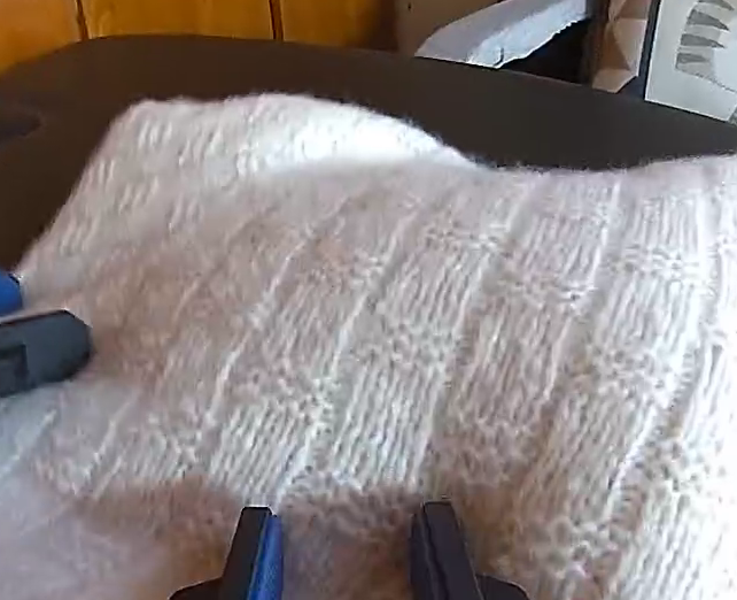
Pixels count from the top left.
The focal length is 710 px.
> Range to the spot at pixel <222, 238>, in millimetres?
183 mm.
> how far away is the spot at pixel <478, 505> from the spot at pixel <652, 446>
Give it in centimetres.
3.1 cm.
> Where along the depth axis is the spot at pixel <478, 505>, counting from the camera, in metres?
0.113 m.
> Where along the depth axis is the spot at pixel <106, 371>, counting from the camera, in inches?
6.3 in.
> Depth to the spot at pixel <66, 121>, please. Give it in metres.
0.532 m.
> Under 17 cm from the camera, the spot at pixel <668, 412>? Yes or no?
Yes.
